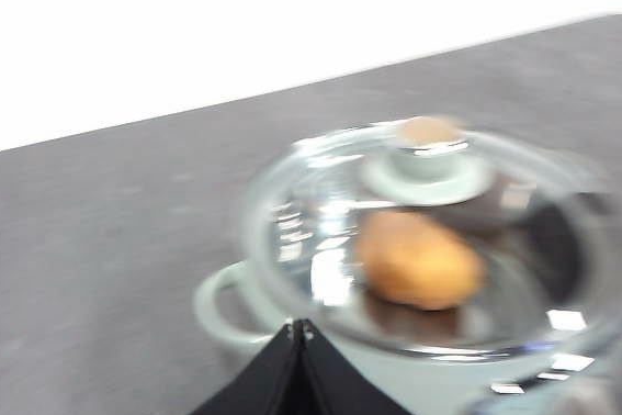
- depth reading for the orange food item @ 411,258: 35.1 cm
